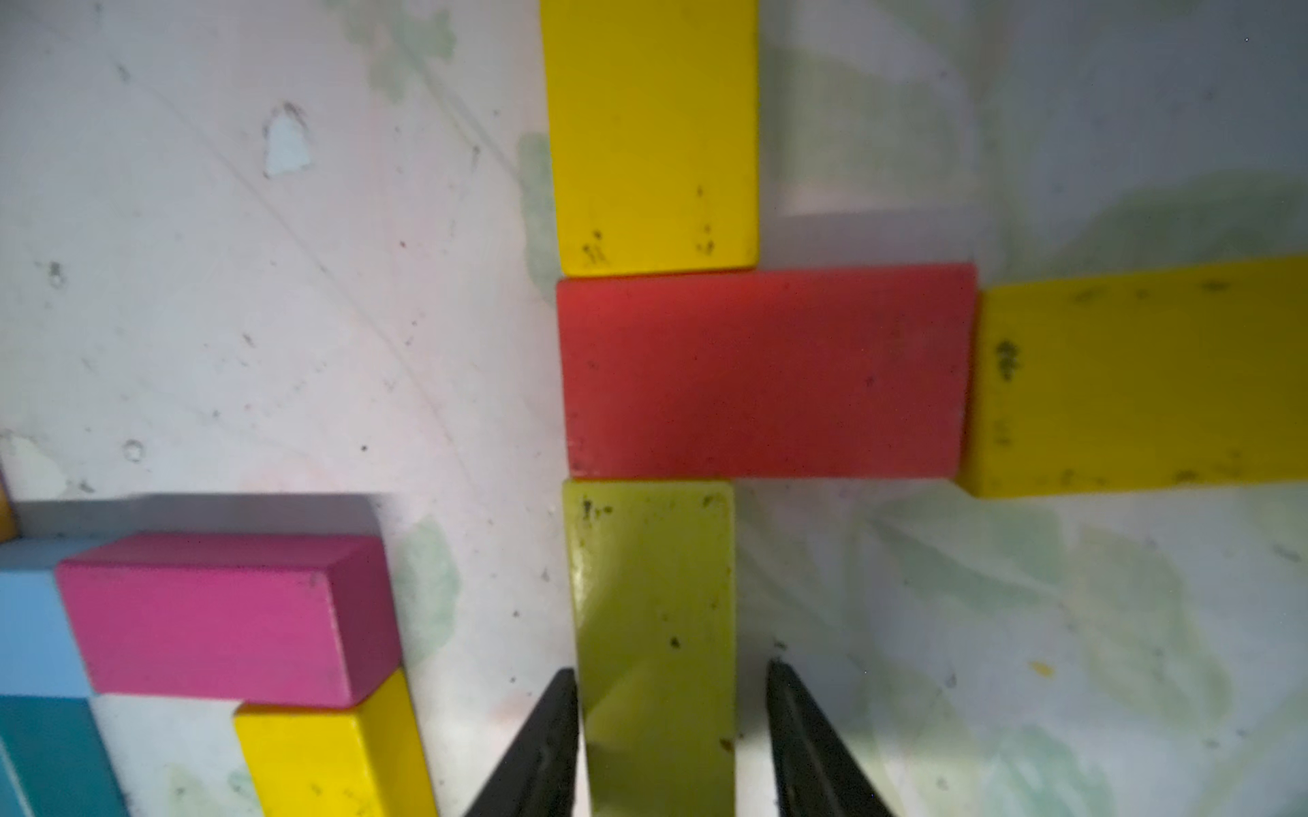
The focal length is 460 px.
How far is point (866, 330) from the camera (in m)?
0.065
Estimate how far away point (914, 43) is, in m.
0.070
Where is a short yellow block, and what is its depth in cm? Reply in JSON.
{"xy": [333, 761], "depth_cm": 9.5}
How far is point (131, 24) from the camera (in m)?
0.083
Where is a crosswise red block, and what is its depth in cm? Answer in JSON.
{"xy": [729, 372], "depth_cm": 6.8}
